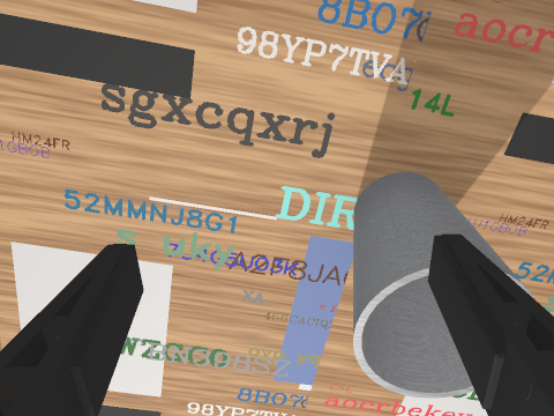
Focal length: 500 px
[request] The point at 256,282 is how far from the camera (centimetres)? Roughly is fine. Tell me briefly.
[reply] Looks like 28 cm.
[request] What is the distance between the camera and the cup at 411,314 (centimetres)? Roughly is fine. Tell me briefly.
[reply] Depth: 23 cm.
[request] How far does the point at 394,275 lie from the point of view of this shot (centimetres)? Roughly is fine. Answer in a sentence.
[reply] That's 17 cm.
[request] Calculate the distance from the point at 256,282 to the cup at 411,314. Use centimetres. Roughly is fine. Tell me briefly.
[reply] Looks like 9 cm.
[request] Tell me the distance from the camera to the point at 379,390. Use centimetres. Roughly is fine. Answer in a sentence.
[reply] Its depth is about 32 cm.
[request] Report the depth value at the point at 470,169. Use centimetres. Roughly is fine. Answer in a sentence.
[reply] It's roughly 24 cm from the lens.
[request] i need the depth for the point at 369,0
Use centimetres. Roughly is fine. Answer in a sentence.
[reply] It's 20 cm away.
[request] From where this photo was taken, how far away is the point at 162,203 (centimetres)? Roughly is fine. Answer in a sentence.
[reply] That's 25 cm.
